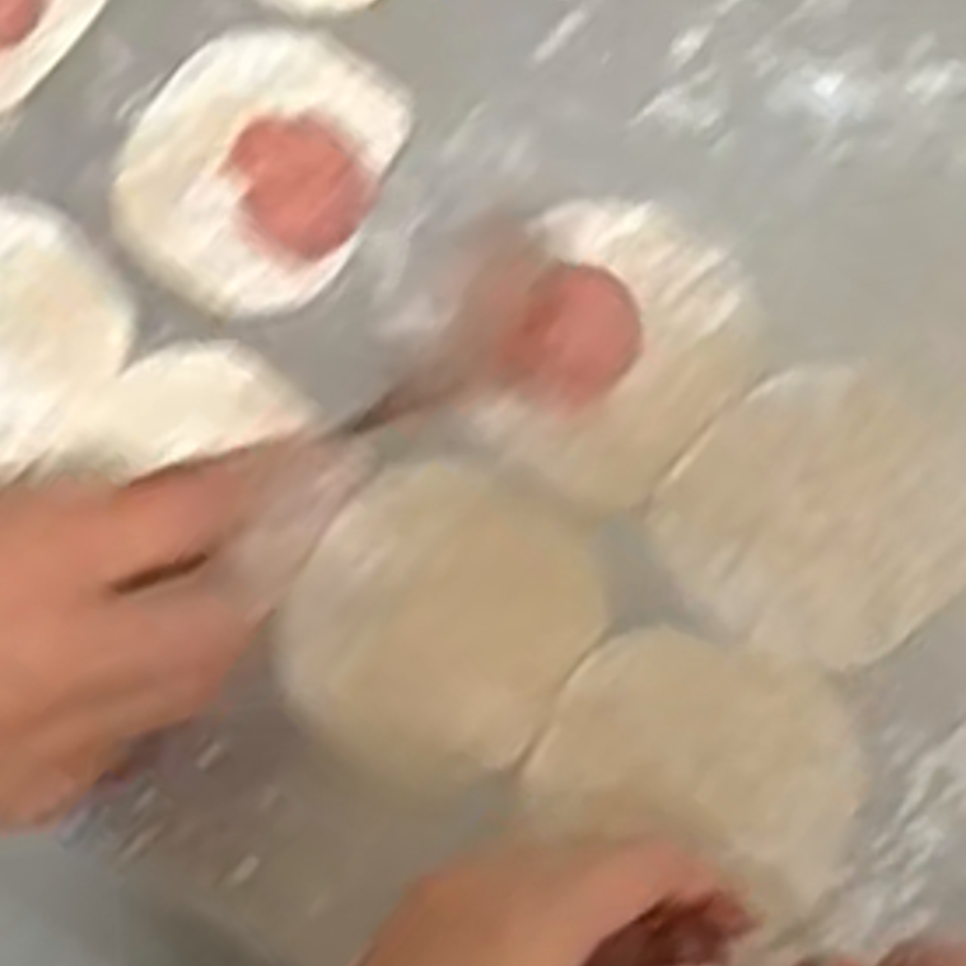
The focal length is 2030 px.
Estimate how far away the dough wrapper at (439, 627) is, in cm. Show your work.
Opposite edges: (525, 489), (346, 760)
True size ≈ 8.7 cm
Size in pixels = √((525 − 346)² + (760 − 489)²) = 325 px
Distance = focal length × true size / size in pixels = 2030 × 8.7 / 325 = 54.3 cm
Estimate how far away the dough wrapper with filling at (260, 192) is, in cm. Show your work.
Opposite edges: (324, 39), (192, 306)
True size ≈ 8.6 cm
Size in pixels = √((324 − 192)² + (306 − 39)²) = 298 px
Distance = focal length × true size / size in pixels = 2030 × 8.6 / 298 = 58.6 cm
